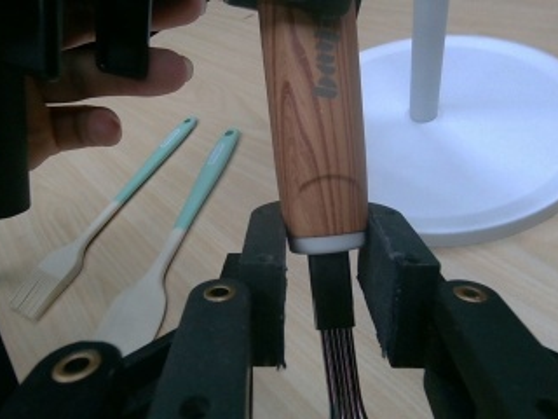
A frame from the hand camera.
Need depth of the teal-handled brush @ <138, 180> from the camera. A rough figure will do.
31 cm
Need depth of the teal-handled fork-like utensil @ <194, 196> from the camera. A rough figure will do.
28 cm
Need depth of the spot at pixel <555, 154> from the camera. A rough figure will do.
21 cm
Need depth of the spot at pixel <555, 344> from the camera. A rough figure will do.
16 cm
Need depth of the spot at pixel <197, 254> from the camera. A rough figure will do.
25 cm
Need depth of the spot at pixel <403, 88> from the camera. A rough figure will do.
29 cm
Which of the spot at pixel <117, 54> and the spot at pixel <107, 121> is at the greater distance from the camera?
the spot at pixel <107, 121>
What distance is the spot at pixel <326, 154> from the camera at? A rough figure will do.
8 cm
